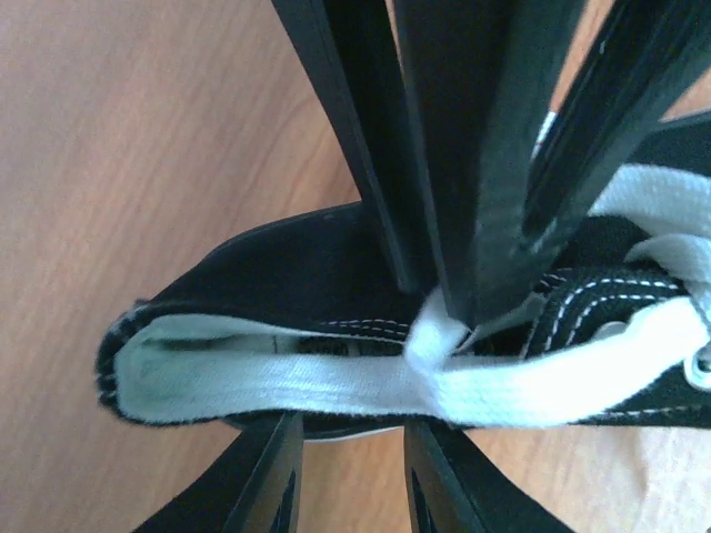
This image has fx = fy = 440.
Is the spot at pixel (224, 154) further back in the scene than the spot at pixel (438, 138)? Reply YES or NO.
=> YES.
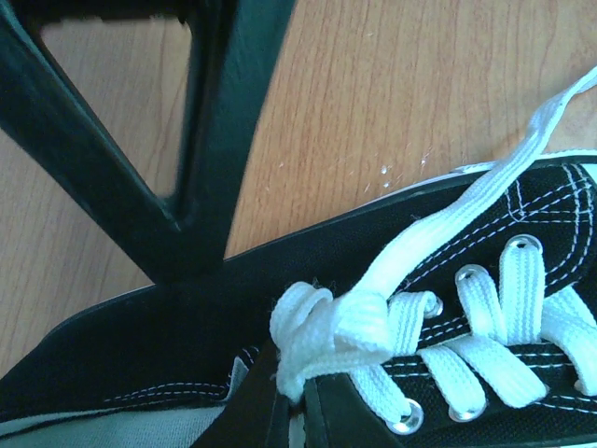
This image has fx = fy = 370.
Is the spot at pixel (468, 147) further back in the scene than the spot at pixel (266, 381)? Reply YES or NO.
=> YES.
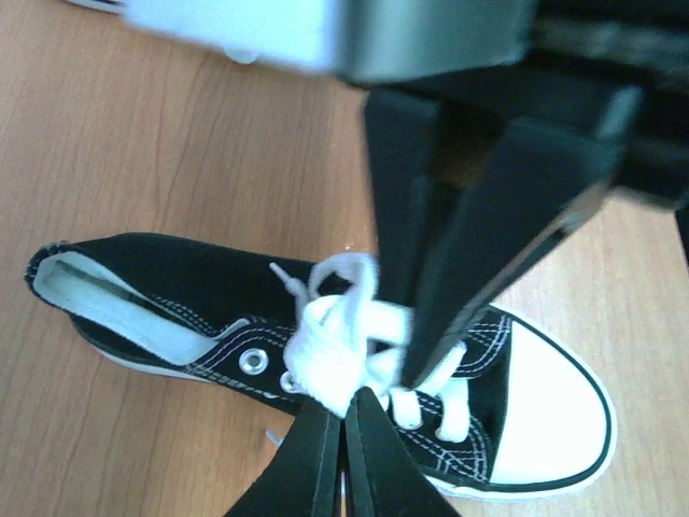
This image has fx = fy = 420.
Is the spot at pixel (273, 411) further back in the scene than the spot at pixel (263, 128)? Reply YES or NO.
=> NO.
